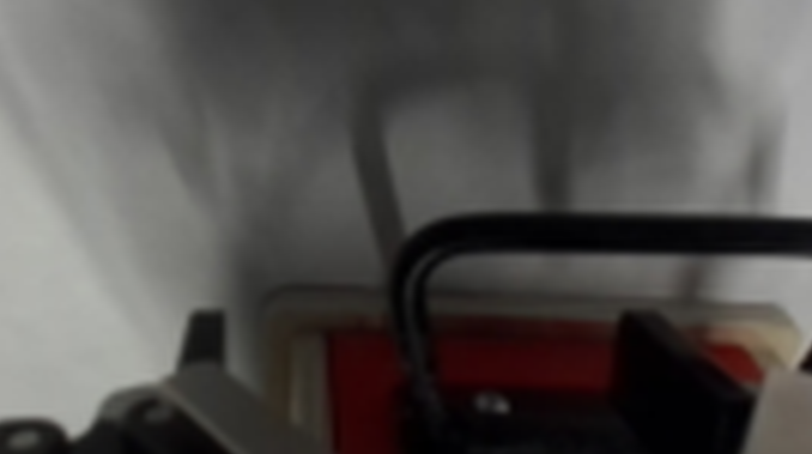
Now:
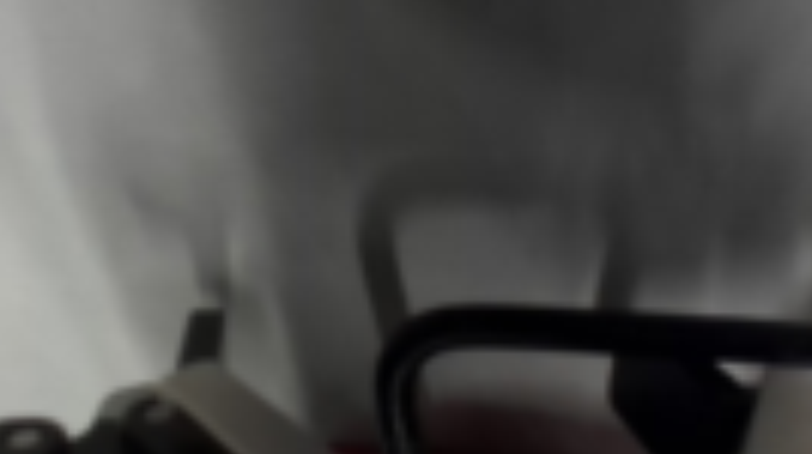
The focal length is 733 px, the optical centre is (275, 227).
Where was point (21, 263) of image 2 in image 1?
out of view
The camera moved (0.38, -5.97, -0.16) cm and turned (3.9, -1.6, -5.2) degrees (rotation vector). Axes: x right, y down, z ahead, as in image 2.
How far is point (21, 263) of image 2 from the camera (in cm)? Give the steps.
In image 1: out of view, so can't triangulate
Depth by eye ≈ 17.6 cm
